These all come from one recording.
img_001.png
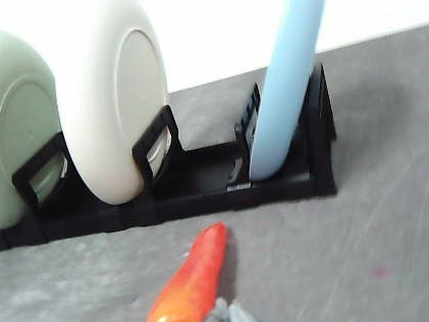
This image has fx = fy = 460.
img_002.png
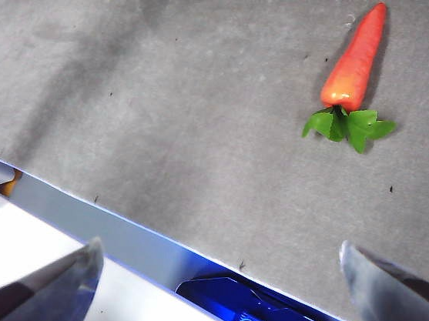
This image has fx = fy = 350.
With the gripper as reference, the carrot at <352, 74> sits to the right.
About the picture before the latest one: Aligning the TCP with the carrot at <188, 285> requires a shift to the left.
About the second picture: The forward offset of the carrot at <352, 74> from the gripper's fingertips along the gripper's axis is 9.6 inches.
